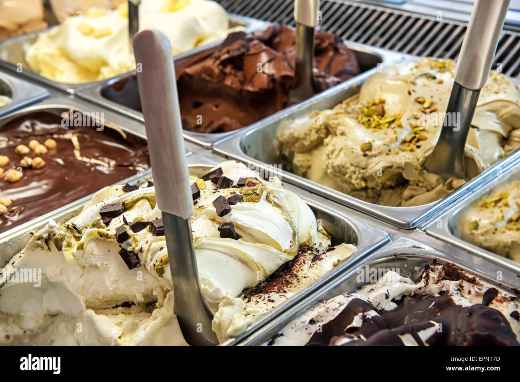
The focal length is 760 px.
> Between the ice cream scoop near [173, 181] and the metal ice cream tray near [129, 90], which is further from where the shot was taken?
the metal ice cream tray
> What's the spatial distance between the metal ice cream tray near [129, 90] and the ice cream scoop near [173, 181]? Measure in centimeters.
37.8 centimeters
